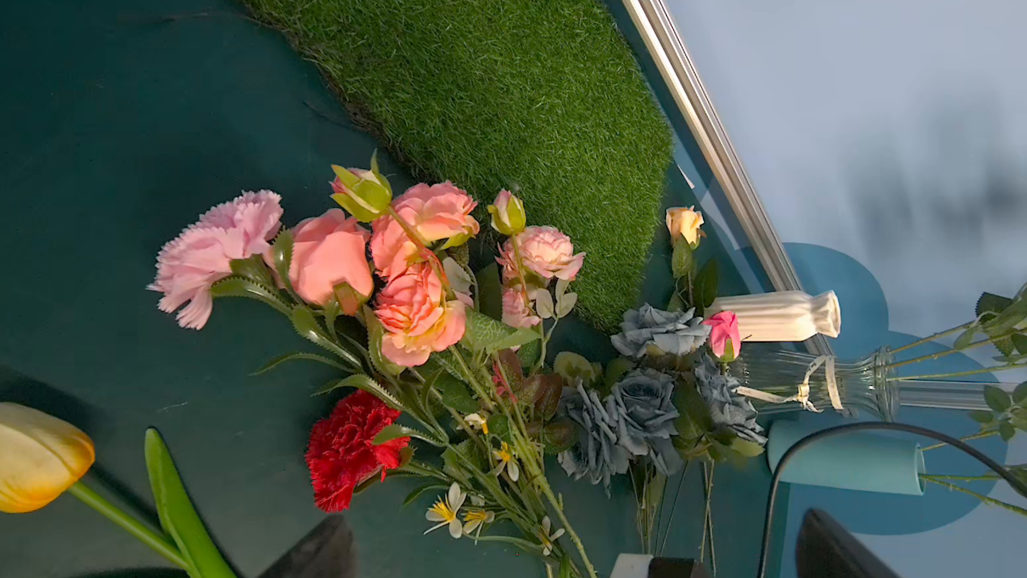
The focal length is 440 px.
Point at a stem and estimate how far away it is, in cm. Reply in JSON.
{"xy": [156, 541], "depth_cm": 22.0}
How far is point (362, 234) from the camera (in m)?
0.24
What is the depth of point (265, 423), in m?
0.26
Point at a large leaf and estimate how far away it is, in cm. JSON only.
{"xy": [209, 569], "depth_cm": 23.6}
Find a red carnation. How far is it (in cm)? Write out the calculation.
Position in the image: (342, 455)
Edge pixels: (324, 418), (372, 476)
Size in the image = sqrt((372 - 324)^2 + (476 - 418)^2) = 75 px
True size ≈ 4.5 cm
Depth = focal length * true size / size in the image = 440 * 4.5 / 75 = 26.4 cm
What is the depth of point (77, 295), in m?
0.21
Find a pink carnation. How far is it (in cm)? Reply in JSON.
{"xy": [236, 229], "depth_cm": 21.9}
